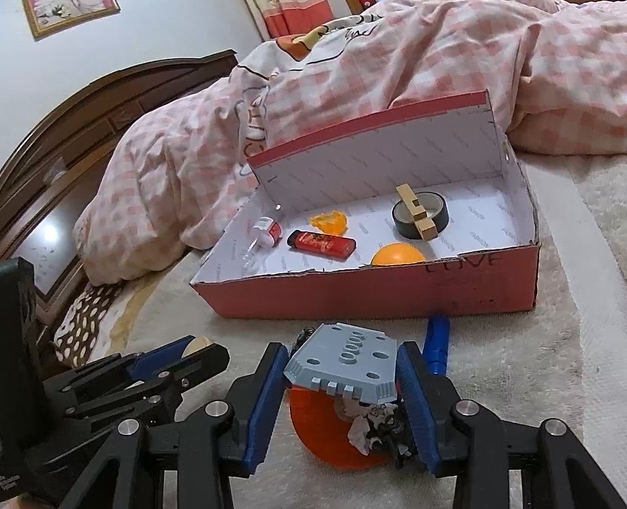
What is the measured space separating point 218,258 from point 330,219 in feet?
0.397

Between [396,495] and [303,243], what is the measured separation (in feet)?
0.768

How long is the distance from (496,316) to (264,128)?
337 mm

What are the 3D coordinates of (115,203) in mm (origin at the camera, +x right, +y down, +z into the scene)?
(-358, -95, 466)

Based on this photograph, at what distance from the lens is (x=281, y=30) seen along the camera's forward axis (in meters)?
2.062

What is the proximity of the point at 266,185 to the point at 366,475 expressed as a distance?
32.5 centimetres

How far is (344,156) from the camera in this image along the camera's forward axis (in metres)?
0.310

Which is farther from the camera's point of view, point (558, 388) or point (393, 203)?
point (393, 203)

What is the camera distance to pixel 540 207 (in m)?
0.203

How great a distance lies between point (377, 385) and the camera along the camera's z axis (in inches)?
3.56

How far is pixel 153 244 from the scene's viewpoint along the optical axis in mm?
471

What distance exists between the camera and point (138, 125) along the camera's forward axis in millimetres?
493

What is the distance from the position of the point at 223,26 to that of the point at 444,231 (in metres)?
2.391

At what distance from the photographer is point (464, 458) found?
0.053 m

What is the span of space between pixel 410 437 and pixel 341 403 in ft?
0.141

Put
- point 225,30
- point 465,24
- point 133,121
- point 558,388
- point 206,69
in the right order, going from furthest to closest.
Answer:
point 225,30 → point 206,69 → point 133,121 → point 465,24 → point 558,388

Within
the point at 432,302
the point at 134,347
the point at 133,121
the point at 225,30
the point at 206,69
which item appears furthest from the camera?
the point at 225,30

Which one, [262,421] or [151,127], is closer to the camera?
[262,421]

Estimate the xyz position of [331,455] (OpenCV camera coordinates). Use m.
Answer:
(0.007, 0.103, 0.133)

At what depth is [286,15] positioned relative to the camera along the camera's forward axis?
6.482 ft

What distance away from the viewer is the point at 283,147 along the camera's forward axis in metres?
0.325

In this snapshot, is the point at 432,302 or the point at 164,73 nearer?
the point at 432,302

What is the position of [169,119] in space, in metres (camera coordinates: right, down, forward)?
(-0.264, -0.244, 0.472)
